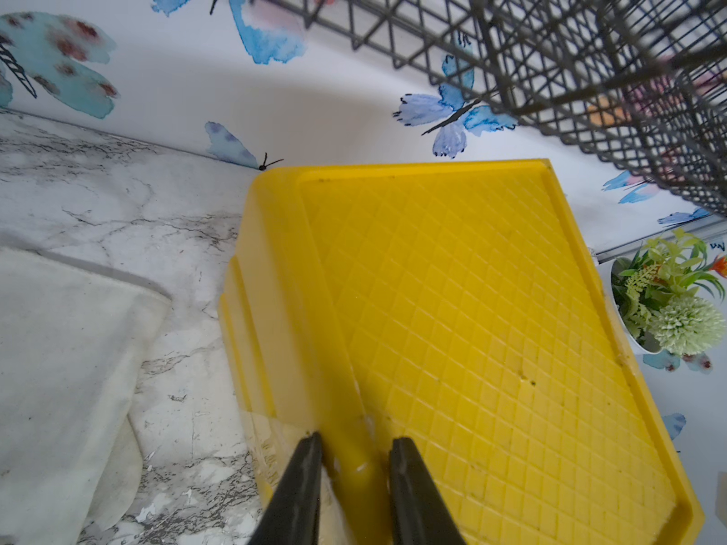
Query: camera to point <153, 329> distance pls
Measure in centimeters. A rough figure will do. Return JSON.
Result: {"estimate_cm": 24}
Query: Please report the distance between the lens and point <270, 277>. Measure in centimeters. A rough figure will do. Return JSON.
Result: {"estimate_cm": 11}
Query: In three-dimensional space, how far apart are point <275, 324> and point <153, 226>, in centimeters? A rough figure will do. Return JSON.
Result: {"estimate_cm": 24}
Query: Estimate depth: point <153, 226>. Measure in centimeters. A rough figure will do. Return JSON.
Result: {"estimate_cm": 28}
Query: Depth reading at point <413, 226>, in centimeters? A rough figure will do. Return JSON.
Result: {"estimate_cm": 14}
